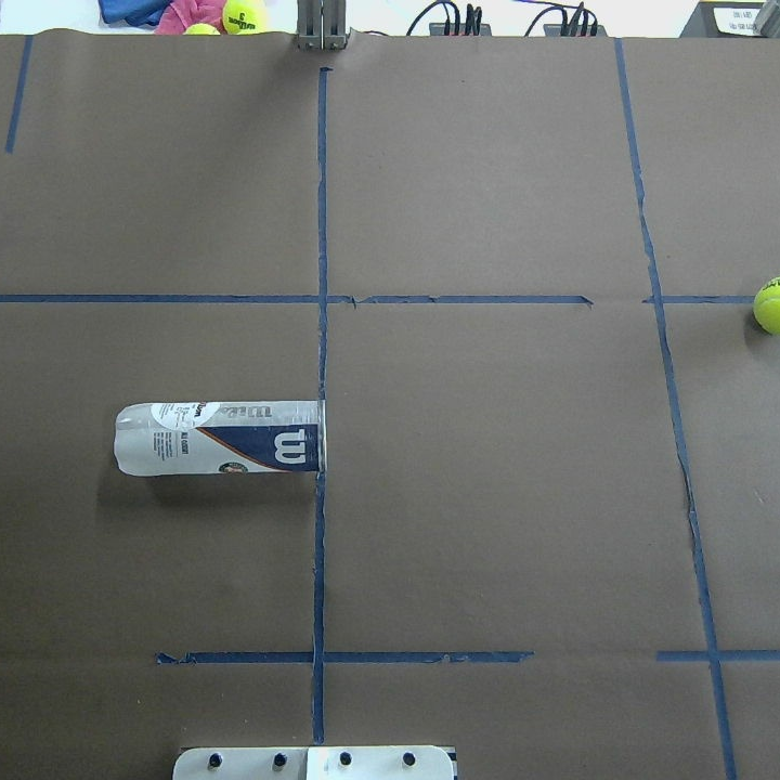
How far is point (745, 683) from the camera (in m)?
0.75
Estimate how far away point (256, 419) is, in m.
0.77
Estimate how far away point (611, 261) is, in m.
0.92
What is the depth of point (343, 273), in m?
0.91
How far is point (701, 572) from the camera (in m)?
0.79
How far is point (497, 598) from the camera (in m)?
0.79
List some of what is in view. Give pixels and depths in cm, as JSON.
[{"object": "pink cloth", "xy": [181, 14], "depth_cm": 116.0}, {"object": "spare yellow tennis ball", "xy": [239, 16], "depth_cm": 111.8}, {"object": "blue cloth", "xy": [115, 13], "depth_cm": 117.4}]
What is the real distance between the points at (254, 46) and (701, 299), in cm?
66.6
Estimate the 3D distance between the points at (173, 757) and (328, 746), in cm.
14.7
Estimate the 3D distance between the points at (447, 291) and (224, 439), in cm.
32.6
